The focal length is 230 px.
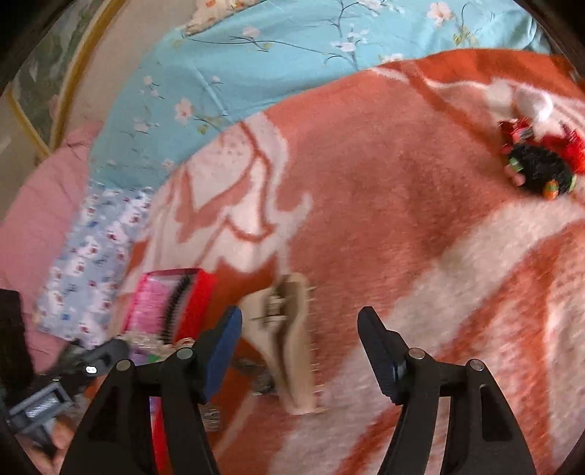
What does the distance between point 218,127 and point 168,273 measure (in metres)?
0.332

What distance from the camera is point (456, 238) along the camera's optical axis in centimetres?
12.9

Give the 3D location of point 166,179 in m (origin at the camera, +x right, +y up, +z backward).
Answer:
(-0.379, 0.206, -0.554)

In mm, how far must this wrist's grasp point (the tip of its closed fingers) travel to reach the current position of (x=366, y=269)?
70

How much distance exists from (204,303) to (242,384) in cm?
11.7

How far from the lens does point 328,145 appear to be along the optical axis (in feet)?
0.940

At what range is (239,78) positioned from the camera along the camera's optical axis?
33.5 cm

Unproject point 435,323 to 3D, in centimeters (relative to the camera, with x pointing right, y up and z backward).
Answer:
(8.4, -4.4, -11.4)

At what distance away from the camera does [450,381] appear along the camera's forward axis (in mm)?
57

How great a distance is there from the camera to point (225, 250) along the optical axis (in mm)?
315

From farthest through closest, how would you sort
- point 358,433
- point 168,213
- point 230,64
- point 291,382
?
point 168,213, point 230,64, point 291,382, point 358,433

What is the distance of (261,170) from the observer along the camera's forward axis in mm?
364

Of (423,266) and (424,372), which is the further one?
(423,266)

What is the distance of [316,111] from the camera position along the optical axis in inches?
12.61

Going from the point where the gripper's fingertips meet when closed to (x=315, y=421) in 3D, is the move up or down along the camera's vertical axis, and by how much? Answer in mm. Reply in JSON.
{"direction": "down", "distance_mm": 75}

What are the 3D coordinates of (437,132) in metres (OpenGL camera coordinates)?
(0.149, 0.127, -0.182)

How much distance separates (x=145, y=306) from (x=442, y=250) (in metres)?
0.370

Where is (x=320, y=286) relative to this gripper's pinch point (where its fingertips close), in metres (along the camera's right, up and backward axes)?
(0.019, 0.006, -0.062)

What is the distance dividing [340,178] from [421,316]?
0.588ft

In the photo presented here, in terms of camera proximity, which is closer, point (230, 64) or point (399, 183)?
point (399, 183)

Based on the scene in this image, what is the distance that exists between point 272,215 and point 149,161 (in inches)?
19.06

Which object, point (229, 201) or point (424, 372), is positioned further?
point (229, 201)

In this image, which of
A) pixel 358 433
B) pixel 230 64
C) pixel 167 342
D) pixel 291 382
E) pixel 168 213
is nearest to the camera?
pixel 358 433

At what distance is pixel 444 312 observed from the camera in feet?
0.371

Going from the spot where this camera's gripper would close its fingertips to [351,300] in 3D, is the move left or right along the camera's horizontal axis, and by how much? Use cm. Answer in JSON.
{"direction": "right", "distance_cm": 4.0}

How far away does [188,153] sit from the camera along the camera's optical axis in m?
0.486

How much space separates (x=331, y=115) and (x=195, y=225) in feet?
1.012
